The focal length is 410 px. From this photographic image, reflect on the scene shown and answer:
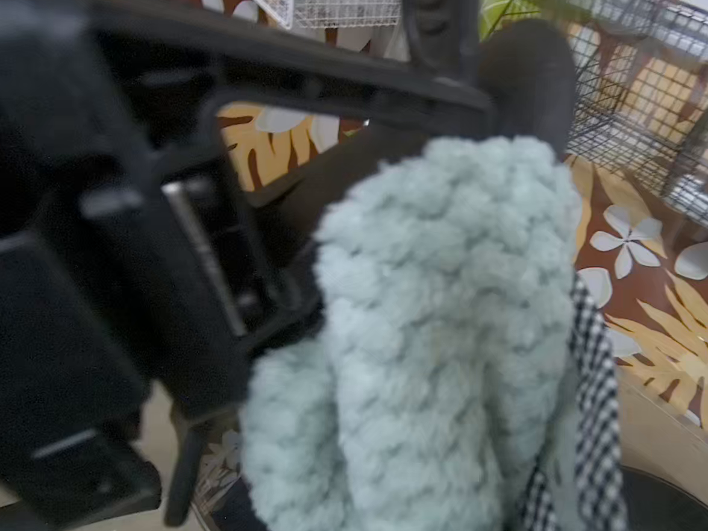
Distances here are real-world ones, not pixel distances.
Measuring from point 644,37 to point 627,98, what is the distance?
0.207 feet

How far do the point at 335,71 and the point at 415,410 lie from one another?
0.177 feet

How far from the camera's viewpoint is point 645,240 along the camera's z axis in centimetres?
48.5

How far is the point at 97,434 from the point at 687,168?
574mm

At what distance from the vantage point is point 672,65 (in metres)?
0.407

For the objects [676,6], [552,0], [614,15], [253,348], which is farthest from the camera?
[552,0]

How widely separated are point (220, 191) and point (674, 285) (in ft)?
1.980

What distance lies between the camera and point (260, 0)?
1.506 feet

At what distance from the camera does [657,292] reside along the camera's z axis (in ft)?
1.609

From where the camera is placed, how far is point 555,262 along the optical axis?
0.067 metres

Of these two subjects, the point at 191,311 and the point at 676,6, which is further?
the point at 676,6

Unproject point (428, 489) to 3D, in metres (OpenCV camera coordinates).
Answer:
(0.012, 0.033, 0.061)

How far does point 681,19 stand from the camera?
14.56 inches

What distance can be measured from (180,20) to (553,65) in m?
0.077

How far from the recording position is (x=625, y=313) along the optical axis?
53.7cm

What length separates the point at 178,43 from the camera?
0.199 feet

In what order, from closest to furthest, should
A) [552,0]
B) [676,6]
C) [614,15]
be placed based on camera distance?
[676,6] < [614,15] < [552,0]

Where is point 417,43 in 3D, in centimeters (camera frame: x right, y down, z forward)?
(1.7, -5.2, 10.5)

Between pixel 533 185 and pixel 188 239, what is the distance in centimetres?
5.7

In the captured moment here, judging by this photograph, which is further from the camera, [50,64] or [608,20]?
[608,20]

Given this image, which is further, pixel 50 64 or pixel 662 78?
pixel 662 78

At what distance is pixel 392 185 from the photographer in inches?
2.61

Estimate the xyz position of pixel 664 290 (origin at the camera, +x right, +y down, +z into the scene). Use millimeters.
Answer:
(425, 30, 482)
